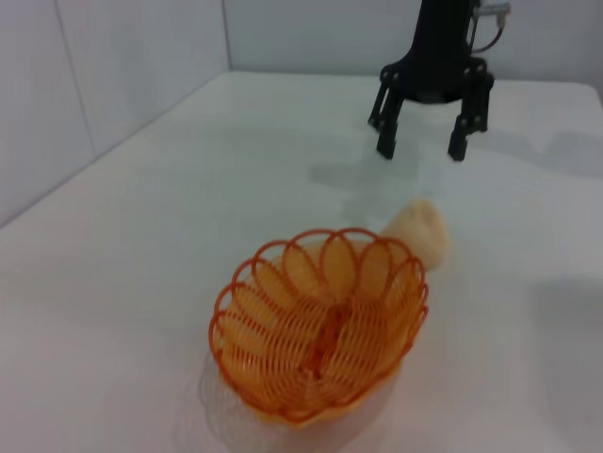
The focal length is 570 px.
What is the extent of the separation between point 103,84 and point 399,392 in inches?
20.38

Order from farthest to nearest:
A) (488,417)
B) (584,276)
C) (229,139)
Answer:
(229,139) > (584,276) > (488,417)

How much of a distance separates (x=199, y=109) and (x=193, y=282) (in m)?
0.43

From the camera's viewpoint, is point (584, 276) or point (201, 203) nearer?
point (584, 276)

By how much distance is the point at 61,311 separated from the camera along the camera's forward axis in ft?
1.49

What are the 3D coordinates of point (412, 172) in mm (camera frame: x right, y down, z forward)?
(129, -63, 634)

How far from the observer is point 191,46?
87.4cm

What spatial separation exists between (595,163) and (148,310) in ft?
1.62

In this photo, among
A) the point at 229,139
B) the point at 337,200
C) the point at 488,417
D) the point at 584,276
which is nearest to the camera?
the point at 488,417

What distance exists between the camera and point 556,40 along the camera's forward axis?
0.84 m

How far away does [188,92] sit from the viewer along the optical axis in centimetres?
88.4

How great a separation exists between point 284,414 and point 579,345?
0.722 ft

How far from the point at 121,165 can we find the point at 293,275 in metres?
0.34

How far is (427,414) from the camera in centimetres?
35.2

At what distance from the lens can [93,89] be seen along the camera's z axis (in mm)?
676

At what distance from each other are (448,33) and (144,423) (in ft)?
1.25

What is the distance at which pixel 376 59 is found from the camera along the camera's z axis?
92.6cm

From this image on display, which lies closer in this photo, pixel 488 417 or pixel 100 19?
pixel 488 417

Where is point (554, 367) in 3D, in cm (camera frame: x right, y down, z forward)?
(17.0, 9.1, 37.9)

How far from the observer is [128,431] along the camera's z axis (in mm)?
351

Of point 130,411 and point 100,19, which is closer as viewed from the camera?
point 130,411

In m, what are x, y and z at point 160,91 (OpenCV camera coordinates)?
(-0.189, -0.194, 0.809)

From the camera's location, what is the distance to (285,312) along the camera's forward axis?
0.41m
